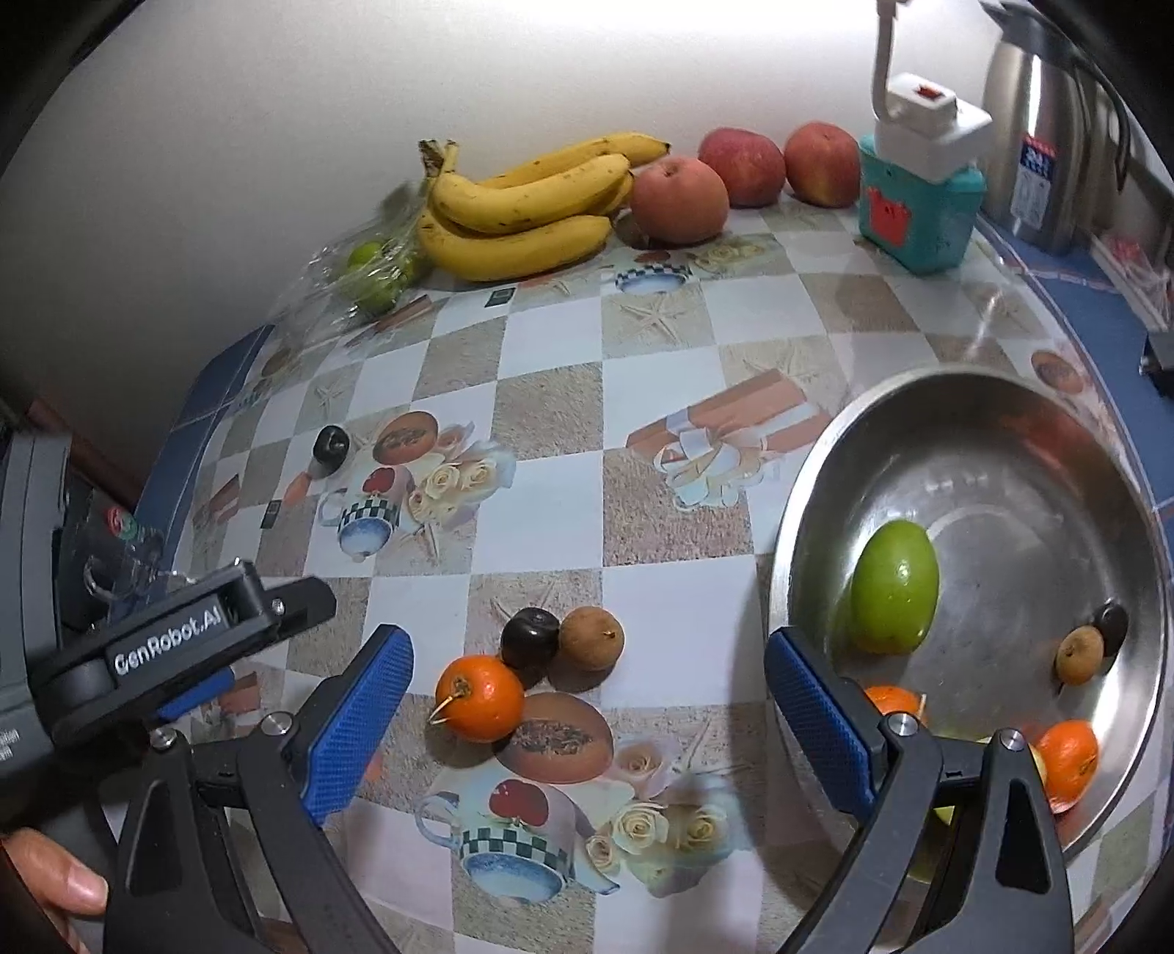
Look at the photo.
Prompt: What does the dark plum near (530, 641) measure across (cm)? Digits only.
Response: 2.3

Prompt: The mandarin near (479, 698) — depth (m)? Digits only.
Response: 0.156

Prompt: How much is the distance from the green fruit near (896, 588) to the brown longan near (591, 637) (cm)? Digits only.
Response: 11.5

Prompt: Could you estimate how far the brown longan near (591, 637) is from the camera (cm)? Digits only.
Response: 16.6

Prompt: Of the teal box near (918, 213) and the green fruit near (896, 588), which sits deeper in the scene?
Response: teal box

